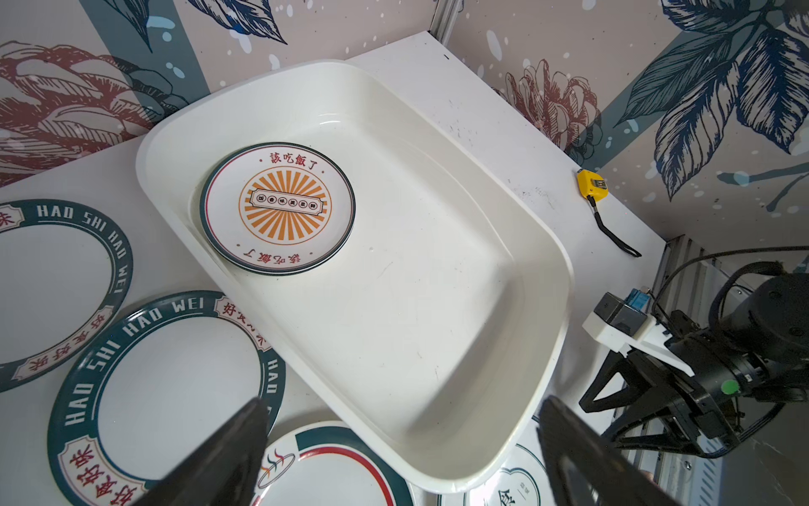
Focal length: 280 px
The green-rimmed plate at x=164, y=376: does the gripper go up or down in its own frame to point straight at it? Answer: down
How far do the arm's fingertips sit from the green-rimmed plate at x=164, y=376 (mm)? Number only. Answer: 299
